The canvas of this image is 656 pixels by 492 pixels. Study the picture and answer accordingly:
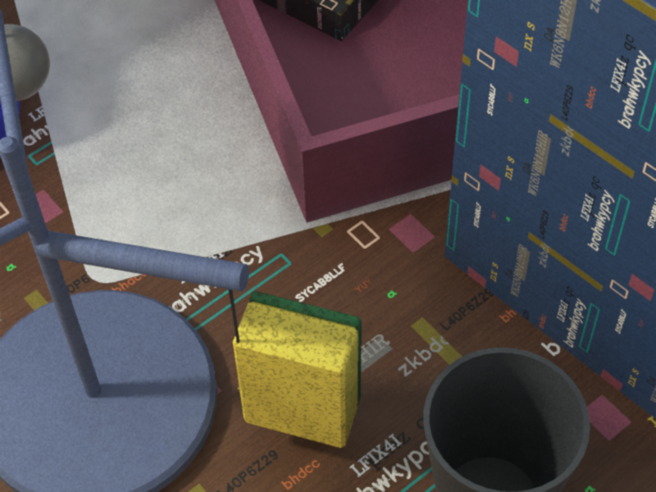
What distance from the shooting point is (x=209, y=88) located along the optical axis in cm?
94.9

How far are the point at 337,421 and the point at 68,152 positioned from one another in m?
0.298

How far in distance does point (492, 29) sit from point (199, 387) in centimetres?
27.7

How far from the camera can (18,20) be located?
3.239 feet

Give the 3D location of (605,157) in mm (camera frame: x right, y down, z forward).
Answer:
(136, -44, 674)

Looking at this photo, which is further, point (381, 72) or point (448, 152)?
point (381, 72)

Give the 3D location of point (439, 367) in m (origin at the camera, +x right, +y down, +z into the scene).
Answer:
(0.067, 0.073, 0.824)

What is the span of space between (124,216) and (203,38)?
0.159 m

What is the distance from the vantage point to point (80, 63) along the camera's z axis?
963 millimetres

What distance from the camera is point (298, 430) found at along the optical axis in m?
0.765

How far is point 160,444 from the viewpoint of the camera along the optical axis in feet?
2.575

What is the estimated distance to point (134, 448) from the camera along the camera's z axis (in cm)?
78.4

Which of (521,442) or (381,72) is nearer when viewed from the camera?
(521,442)

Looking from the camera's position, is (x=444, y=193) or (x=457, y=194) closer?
(x=457, y=194)

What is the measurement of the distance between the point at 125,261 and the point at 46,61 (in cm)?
12.6

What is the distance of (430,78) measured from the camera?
94.6 centimetres

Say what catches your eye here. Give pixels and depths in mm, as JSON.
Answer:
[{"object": "ball", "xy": [26, 61], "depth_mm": 699}]

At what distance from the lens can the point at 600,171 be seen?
2.248 ft
